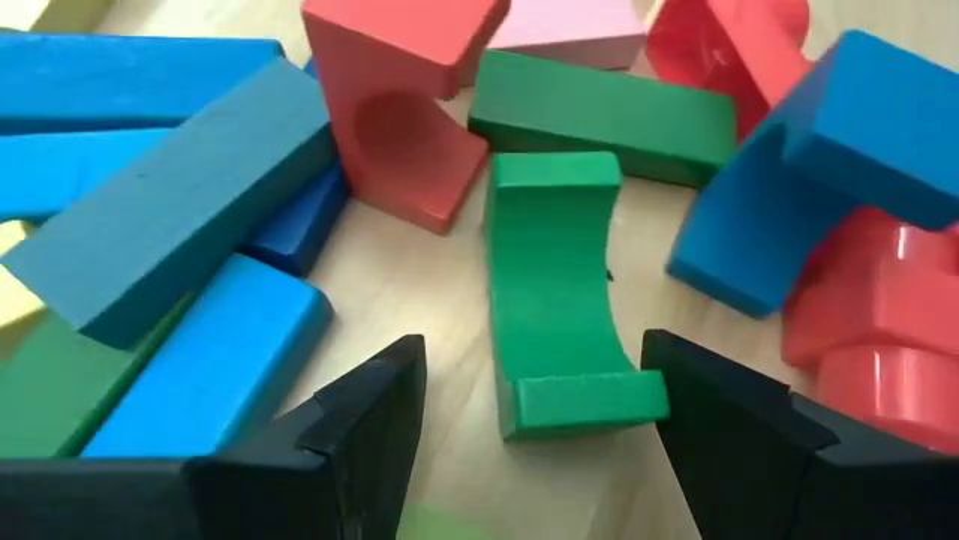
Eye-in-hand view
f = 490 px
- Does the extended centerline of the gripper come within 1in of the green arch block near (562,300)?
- yes
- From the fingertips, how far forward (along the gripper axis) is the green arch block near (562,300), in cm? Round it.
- approx. 1cm
